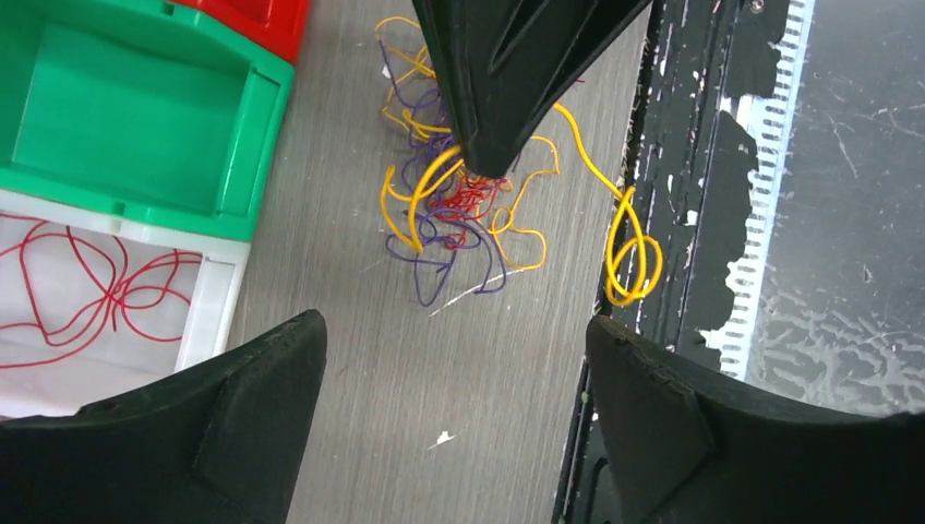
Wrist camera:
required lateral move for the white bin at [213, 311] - Left.
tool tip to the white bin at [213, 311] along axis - 9.0 cm.
